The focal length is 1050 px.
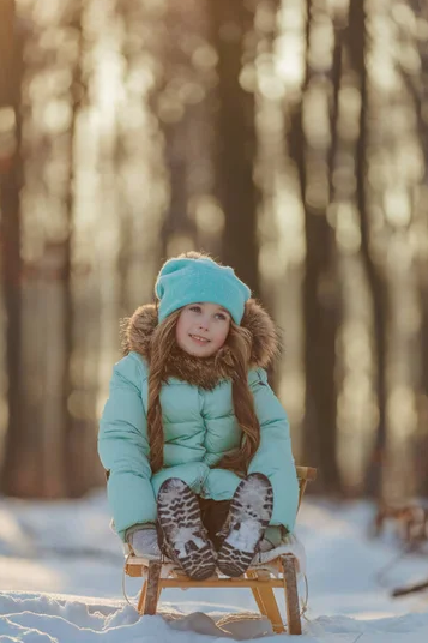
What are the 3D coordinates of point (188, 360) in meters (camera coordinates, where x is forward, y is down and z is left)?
(4.36, 0.16, 0.10)

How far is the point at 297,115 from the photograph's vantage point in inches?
632

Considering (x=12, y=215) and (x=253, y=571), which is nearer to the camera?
(x=253, y=571)

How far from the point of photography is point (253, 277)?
15146 mm

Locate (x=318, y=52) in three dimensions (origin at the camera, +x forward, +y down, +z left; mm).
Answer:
(16122, -4140, -1605)

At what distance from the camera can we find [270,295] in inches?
673

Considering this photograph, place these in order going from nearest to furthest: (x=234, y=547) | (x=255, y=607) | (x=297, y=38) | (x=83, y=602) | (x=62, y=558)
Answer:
(x=234, y=547), (x=83, y=602), (x=255, y=607), (x=62, y=558), (x=297, y=38)

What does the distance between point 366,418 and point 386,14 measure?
6.80 meters

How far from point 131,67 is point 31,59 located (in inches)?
62.6

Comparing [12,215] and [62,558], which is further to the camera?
[12,215]

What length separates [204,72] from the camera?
1593 cm

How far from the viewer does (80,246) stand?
710 inches

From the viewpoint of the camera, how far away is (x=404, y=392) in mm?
18825

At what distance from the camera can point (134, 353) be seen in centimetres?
446

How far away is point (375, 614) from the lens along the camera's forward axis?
6.02m

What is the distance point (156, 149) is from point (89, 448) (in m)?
5.63

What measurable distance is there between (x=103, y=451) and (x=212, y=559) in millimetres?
675

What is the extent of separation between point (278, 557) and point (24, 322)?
13455 millimetres

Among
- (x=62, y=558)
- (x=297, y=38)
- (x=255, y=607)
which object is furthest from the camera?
(x=297, y=38)

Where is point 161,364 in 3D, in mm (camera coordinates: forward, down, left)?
(4325, 176, 218)

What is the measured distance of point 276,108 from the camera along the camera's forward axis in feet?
53.2

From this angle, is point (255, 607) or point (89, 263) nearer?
point (255, 607)

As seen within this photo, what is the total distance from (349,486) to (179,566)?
1280cm
